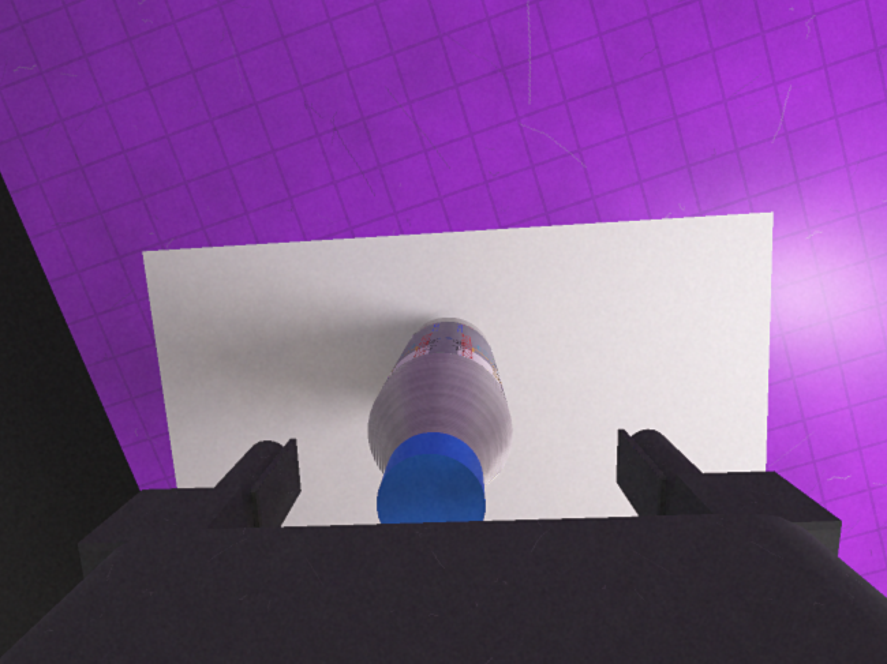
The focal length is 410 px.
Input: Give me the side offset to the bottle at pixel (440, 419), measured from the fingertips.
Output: 6 mm left
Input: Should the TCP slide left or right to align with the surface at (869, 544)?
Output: right
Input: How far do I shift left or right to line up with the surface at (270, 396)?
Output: 117 mm left
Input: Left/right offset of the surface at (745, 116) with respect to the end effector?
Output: 167 mm right
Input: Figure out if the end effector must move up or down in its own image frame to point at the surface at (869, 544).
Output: down
